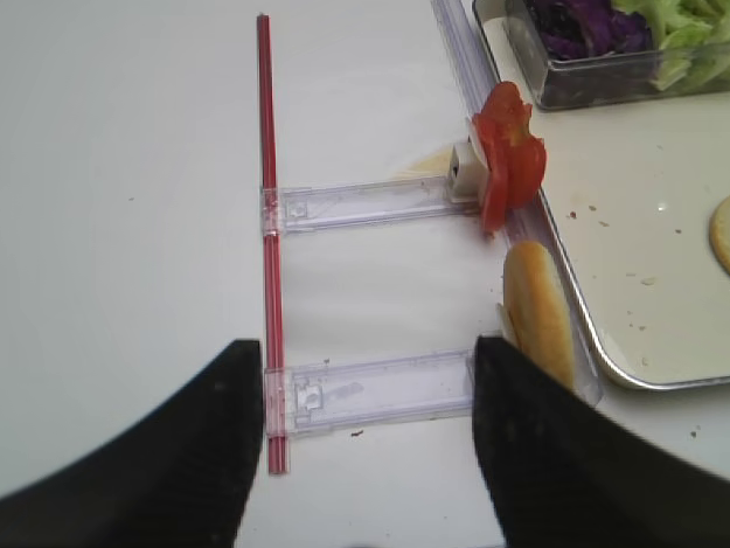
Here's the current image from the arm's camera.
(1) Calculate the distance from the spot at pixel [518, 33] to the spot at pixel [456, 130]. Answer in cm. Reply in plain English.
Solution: Approximately 10.7 centimetres.
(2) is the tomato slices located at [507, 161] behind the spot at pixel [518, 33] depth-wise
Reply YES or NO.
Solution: NO
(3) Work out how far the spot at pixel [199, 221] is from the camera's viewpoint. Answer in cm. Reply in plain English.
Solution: Roughly 40.2 centimetres.
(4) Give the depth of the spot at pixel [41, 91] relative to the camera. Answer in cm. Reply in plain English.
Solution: 47.3 centimetres or so.
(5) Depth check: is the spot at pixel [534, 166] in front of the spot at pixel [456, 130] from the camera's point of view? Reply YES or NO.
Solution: YES
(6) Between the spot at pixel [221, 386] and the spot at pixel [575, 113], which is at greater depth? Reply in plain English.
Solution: The more distant is the spot at pixel [575, 113].
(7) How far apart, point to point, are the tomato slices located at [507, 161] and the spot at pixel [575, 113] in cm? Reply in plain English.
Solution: It's about 12.1 centimetres.
